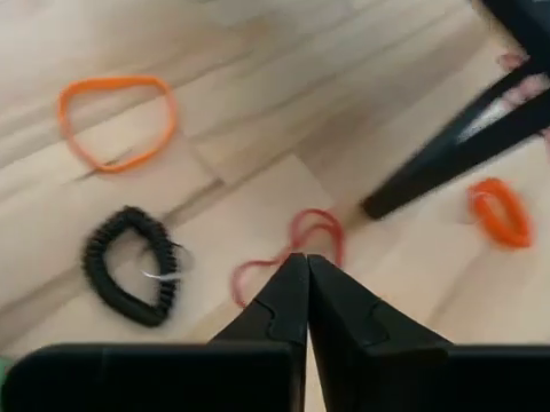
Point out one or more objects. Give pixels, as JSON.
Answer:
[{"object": "orange rubber band", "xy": [118, 119]}, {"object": "thin red rubber band", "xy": [293, 245]}]

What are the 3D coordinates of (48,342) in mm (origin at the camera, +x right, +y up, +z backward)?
(-95, -58, -154)

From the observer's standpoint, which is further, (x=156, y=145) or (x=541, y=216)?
(x=541, y=216)

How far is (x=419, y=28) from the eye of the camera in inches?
13.28

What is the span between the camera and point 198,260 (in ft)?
0.622

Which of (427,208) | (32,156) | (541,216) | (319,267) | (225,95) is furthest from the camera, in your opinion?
(541,216)

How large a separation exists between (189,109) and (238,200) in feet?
0.205

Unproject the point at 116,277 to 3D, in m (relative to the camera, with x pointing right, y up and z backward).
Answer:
(-0.074, -0.033, -0.172)

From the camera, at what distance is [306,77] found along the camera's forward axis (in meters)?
0.263

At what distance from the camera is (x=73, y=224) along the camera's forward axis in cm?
17.4

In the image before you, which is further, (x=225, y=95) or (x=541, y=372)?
(x=225, y=95)

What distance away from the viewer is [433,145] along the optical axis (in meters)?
0.287

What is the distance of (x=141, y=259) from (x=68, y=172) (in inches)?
2.22

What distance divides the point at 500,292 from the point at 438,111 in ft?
0.485

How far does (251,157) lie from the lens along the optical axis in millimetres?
223

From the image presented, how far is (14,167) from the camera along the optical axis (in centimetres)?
17.3

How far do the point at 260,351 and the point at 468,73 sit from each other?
0.379 m

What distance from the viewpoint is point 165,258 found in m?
0.179
